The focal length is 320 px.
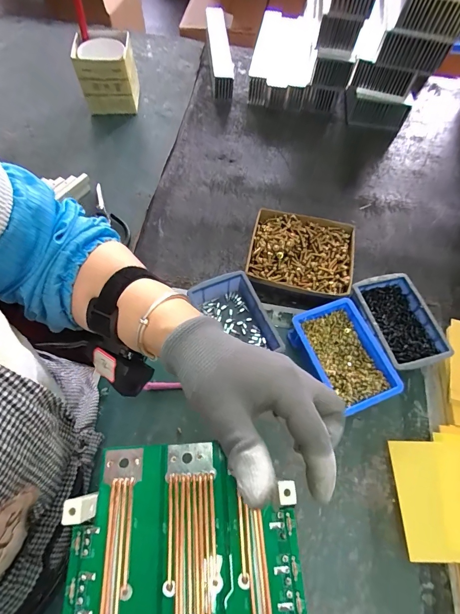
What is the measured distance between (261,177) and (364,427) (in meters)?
0.497

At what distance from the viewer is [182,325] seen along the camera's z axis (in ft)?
0.777

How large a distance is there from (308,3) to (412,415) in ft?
5.802

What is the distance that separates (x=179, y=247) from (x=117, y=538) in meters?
0.447

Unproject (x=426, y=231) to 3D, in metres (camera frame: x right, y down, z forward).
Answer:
(0.373, -0.142, 0.614)

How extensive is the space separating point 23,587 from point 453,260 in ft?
2.395

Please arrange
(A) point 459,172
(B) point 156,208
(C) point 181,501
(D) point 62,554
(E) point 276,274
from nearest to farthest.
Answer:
1. (C) point 181,501
2. (D) point 62,554
3. (E) point 276,274
4. (B) point 156,208
5. (A) point 459,172

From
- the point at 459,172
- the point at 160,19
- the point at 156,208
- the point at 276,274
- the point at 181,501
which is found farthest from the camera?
the point at 160,19

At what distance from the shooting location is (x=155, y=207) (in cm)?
61.3

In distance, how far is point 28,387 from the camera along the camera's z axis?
0.206 m

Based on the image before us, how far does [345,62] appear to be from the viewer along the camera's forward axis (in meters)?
0.711

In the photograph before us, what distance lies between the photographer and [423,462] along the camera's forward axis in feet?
1.336

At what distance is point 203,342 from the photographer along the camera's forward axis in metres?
0.230

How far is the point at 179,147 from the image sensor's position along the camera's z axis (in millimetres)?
690

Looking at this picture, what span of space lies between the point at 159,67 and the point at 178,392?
2.623 feet

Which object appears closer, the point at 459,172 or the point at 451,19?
the point at 451,19

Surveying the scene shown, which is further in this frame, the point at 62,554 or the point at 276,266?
the point at 276,266

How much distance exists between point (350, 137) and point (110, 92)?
0.553 meters

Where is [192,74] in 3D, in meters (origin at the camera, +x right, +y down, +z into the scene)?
(-0.093, -0.575, 0.801)

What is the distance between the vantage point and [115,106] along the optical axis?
701 millimetres

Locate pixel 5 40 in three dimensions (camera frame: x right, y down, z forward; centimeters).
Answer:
(-59.2, -70.1, 85.3)

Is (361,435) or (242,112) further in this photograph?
(242,112)

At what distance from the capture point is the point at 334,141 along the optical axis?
783 millimetres
